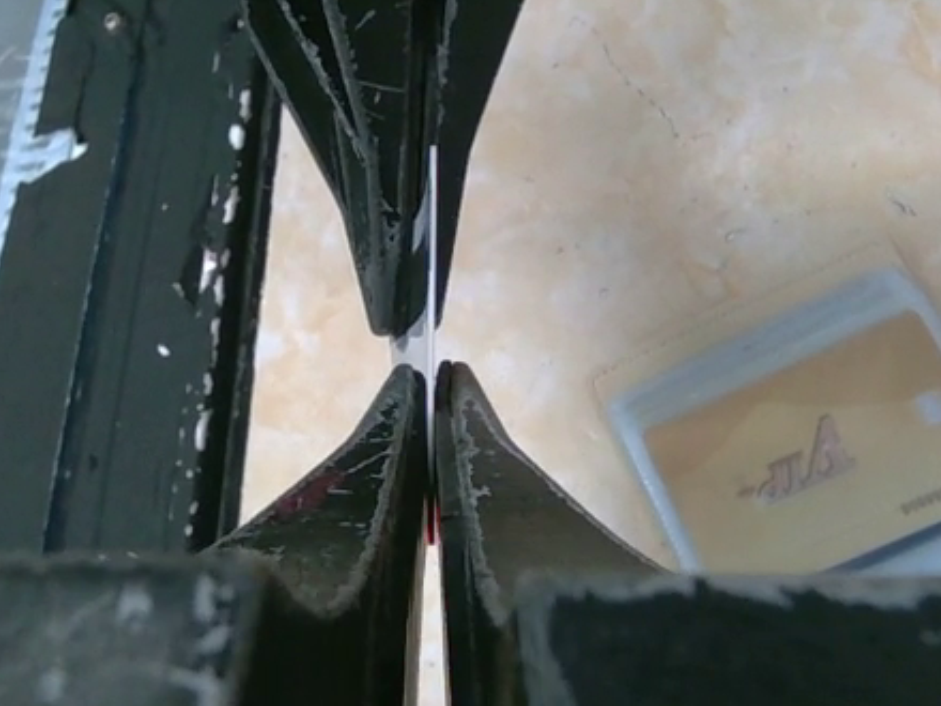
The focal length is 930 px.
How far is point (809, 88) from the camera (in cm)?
31.6
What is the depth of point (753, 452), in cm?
26.2
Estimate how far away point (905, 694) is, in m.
0.03
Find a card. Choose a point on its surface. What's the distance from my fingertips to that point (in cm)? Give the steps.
Where the fingertips would meet: pixel (433, 385), depth ≈ 14.9 cm
Card: pixel (845, 452), depth ≈ 25.5 cm
Forward = object depth - fingertip depth = 25.5 - 14.9 = 10.6 cm
Right of the fingertips ≈ 11.1 cm
Down from the fingertips ≈ 3.4 cm
Distance = √(forward² + right² + down²) = √(10.6² + 11.1² + 3.4²) = 15.7 cm
